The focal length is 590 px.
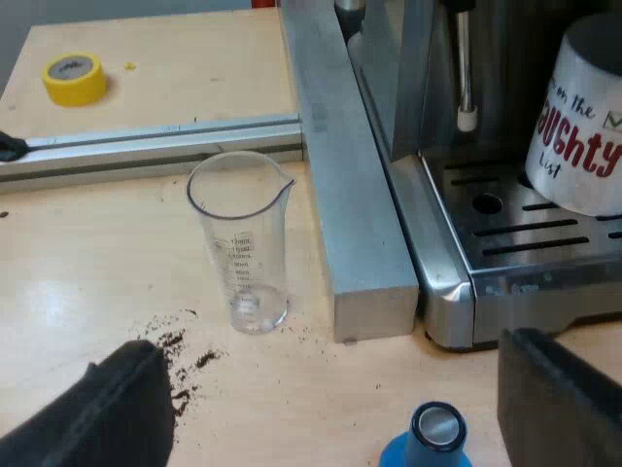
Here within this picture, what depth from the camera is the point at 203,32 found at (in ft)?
2.104

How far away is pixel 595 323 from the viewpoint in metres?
0.383

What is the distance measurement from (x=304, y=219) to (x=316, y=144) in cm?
5.8

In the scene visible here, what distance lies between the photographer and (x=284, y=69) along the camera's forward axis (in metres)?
0.590

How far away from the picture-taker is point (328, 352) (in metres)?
0.373

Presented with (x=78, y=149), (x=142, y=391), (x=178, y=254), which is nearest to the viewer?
(x=142, y=391)

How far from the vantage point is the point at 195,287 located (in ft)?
1.352

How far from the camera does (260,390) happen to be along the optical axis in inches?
14.03

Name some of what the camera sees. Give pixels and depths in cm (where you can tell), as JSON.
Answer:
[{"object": "yellow tape roll", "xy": [74, 78], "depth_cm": 54.7}, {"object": "crossing rail", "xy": [145, 145], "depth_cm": 47.6}, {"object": "clear measuring glass", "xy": [242, 239]}, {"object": "white mug", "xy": [583, 127], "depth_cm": 33.3}, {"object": "blue tamper", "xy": [435, 436], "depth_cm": 24.6}, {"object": "steel espresso machine", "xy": [408, 88], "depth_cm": 38.1}]

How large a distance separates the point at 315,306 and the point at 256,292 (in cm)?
5.8

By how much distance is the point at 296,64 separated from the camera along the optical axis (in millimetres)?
507

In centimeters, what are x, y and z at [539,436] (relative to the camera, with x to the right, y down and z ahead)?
(3.8, 3.2, 10.1)

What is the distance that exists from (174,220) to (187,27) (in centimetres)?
29.5

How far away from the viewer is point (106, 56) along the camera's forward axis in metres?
0.614

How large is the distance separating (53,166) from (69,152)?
0.055 feet

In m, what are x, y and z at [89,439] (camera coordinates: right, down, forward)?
(-0.032, 0.027, 0.084)

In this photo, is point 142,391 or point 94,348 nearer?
point 142,391

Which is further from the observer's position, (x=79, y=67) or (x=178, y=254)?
(x=79, y=67)
